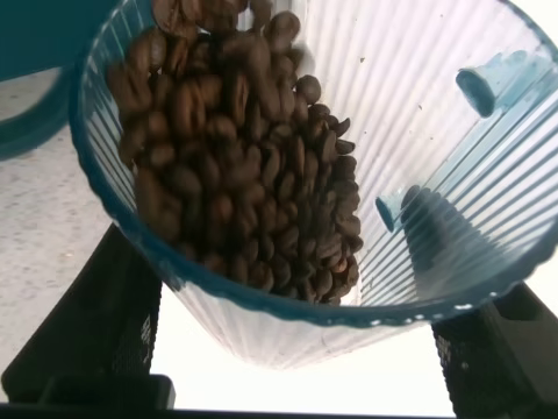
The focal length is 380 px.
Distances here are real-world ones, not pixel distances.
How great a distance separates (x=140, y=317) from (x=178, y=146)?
1.74 inches

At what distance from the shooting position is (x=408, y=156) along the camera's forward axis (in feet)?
0.45

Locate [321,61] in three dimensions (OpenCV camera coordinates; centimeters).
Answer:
(1.5, -5.1, 13.2)

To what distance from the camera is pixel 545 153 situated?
9.4 cm

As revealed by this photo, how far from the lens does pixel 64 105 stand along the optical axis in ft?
0.34

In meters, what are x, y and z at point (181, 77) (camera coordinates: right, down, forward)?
(-0.026, -0.035, 0.099)

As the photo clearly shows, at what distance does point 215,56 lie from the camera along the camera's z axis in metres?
0.10

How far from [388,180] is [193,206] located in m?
0.08

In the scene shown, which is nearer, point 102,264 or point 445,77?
point 102,264

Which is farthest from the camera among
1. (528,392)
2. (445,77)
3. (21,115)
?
(445,77)

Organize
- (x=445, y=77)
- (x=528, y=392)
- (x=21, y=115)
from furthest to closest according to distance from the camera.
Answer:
(x=445, y=77)
(x=21, y=115)
(x=528, y=392)

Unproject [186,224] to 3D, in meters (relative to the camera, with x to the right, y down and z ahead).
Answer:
(-0.025, 0.004, 0.102)

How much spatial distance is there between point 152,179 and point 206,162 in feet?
0.05

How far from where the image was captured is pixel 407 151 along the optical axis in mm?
137

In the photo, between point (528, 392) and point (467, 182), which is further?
point (467, 182)

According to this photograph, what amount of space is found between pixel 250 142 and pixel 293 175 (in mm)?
17

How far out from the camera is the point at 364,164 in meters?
0.15

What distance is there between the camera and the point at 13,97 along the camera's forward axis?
0.09 metres

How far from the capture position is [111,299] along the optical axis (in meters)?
0.08

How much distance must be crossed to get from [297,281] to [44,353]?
0.07 metres

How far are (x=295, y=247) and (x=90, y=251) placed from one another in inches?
10.66

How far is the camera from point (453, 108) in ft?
0.40

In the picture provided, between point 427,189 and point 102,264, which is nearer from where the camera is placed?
point 102,264
